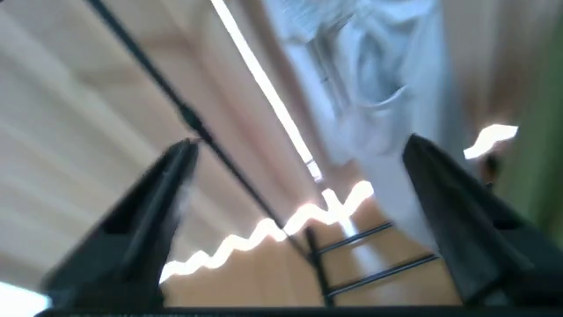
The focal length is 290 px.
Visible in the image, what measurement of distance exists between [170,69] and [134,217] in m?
0.69

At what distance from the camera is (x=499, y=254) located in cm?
9.0

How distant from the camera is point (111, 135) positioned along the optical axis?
0.81 metres

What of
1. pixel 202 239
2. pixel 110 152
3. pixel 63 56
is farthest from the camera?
pixel 202 239

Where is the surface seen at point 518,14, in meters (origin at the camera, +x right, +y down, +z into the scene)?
(0.633, -0.383, 0.730)

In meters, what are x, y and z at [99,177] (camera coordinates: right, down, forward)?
(-0.562, 0.053, 0.904)

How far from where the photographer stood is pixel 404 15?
0.28 metres

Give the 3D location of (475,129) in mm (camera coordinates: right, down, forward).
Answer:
(719, -112, 1015)

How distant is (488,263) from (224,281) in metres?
1.34

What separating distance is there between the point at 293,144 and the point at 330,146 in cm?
12.1

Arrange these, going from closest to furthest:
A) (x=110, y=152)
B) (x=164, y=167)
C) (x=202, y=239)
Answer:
(x=164, y=167) < (x=110, y=152) < (x=202, y=239)

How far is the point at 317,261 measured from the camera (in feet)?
3.64

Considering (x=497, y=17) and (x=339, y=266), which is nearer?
(x=497, y=17)

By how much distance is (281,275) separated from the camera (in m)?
1.19

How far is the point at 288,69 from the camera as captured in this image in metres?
0.71

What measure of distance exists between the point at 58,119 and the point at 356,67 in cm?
78.2

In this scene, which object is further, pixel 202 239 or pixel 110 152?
pixel 202 239

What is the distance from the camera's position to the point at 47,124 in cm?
75.0

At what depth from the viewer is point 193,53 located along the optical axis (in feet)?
2.34

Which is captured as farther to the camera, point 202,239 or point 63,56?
point 202,239

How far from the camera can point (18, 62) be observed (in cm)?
63.8

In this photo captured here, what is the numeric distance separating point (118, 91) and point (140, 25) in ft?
0.60

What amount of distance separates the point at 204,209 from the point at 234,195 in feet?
0.46
